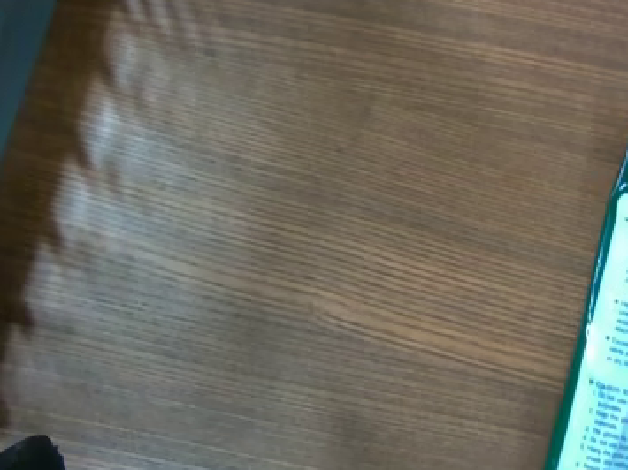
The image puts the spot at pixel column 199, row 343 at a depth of 23.9cm.
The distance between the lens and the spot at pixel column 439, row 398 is 22.9cm.
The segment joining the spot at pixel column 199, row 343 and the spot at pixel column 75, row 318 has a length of 5.2cm.
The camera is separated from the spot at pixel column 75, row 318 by 24.3cm.
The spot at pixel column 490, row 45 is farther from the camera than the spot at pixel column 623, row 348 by 3.3cm.
